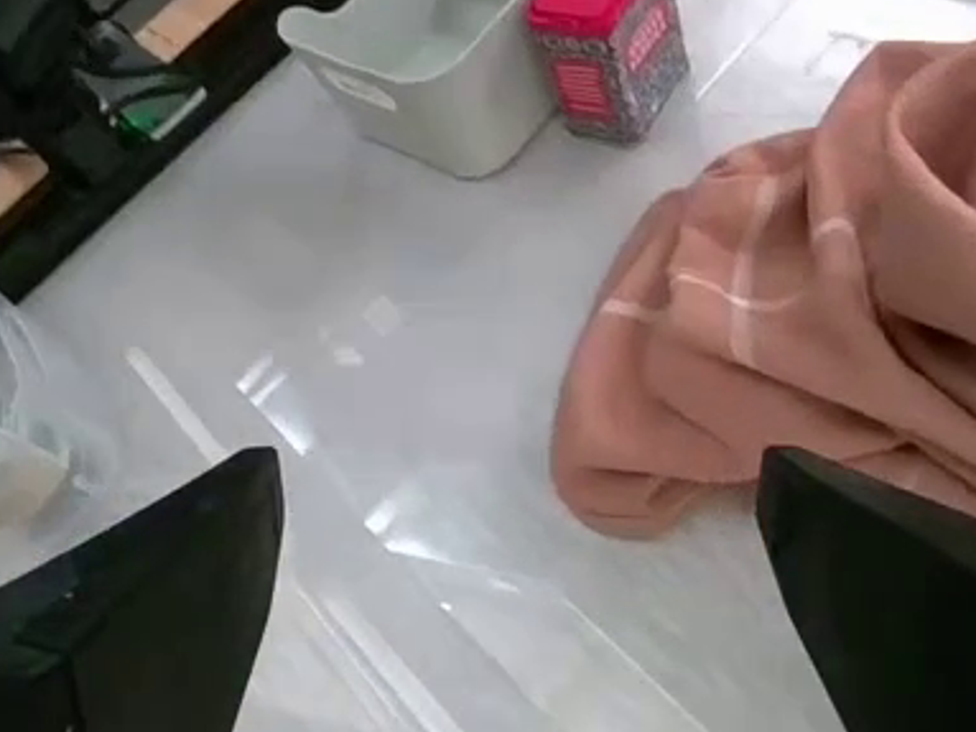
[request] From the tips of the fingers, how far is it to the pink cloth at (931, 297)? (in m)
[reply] Around 0.18 metres.
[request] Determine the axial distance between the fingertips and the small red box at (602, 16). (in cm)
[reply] Around 30 centimetres.
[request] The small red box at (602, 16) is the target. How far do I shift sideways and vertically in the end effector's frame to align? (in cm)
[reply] 5 centimetres to the right / 6 centimetres up.
